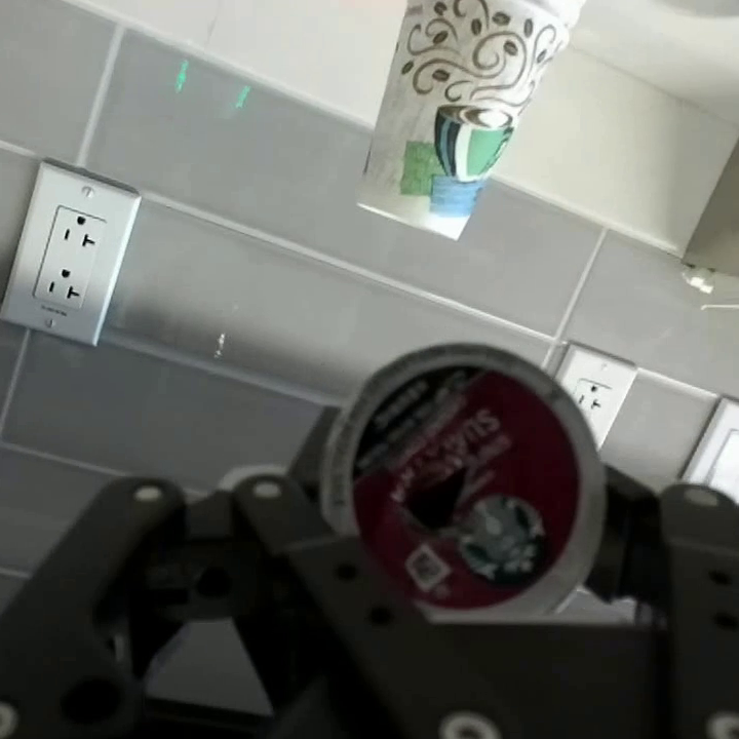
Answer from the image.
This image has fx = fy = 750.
[request] How wide is the wall outlet at pixel 70,253 where the fingers would close on it? A rough figure will do.
[reply] 7 centimetres
[request] The wall outlet at pixel 70,253 — real length? A rough figure will do.
[reply] 12 centimetres
[request] Measure how far the wall outlet at pixel 70,253 and the coffee pod at pixel 509,452 are from each other. A rough figure will do.
[reply] 44 centimetres
